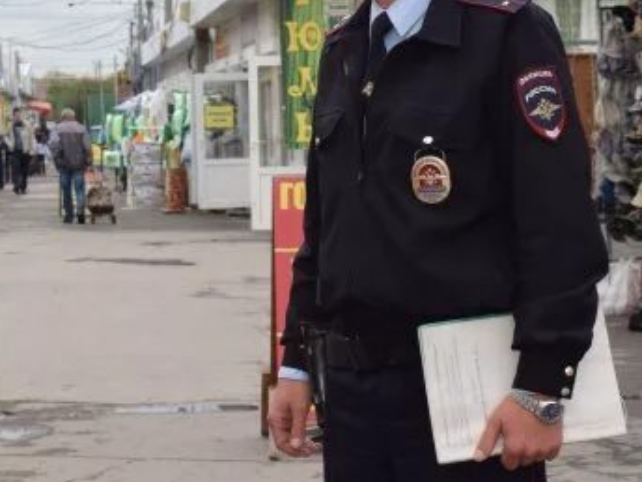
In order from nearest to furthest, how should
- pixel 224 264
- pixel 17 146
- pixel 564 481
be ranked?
pixel 564 481 → pixel 224 264 → pixel 17 146

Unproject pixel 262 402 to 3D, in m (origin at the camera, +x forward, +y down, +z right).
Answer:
(8.62, 0.83, -0.30)

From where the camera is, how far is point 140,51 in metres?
64.5

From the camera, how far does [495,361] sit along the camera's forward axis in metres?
3.16

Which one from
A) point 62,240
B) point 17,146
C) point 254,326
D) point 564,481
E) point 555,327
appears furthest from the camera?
point 17,146

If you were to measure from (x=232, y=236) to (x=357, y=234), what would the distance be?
67.9 ft

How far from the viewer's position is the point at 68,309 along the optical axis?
14.6 meters

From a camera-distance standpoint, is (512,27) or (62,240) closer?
(512,27)

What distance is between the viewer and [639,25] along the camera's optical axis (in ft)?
42.5

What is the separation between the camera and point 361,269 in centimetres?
324

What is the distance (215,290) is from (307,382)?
12.6 m

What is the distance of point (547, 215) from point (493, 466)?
0.48 m

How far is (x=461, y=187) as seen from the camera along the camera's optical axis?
10.4 ft

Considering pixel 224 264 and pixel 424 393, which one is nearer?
pixel 424 393

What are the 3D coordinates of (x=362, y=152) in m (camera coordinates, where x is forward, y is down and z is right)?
(3.31, -0.18, 0.08)

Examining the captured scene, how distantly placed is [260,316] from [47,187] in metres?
33.5

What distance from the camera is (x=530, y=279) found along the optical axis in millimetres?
3098

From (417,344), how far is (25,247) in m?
19.1

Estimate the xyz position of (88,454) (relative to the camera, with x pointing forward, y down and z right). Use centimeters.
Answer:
(822, 105, -115)

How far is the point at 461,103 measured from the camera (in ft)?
10.4

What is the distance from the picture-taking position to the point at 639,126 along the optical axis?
13.1 metres

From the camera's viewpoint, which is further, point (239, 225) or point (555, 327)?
point (239, 225)

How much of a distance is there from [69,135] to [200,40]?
13058 millimetres
